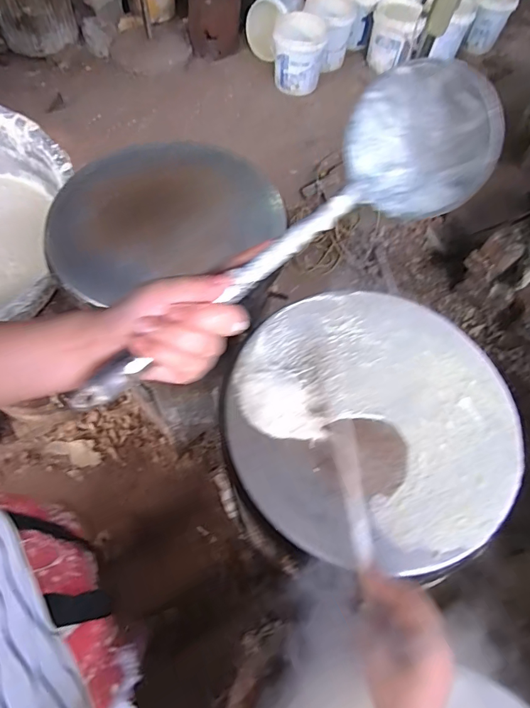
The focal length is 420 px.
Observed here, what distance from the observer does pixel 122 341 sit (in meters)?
0.300

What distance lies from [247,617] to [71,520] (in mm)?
629

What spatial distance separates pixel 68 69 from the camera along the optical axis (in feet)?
7.416

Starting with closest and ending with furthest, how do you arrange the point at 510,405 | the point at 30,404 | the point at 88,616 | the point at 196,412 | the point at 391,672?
the point at 391,672 < the point at 88,616 < the point at 510,405 < the point at 196,412 < the point at 30,404

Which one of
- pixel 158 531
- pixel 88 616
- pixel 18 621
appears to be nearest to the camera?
pixel 18 621

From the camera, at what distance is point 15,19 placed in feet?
6.985

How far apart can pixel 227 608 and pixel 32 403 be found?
0.740 metres

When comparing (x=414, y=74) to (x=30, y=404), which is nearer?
(x=414, y=74)

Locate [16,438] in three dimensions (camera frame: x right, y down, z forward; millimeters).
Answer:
(-770, 262, 1309)

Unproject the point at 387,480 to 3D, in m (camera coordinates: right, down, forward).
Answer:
(0.143, 0.147, 0.494)

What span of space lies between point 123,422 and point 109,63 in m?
2.056

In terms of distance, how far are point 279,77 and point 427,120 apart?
7.358 ft

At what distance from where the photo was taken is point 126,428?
1.330 metres

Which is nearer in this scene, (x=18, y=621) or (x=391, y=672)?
(x=18, y=621)

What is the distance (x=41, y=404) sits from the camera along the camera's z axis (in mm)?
1114

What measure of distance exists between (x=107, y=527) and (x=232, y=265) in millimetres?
1165

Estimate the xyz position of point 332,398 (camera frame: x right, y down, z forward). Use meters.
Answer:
(0.086, 0.056, 0.536)

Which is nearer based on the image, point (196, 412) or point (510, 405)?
point (510, 405)

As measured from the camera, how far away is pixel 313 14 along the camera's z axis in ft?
6.780

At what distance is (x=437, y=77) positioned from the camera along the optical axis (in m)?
0.255

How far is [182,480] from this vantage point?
4.180 feet

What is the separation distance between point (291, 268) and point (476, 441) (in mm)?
1262

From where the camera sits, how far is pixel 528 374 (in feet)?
4.667
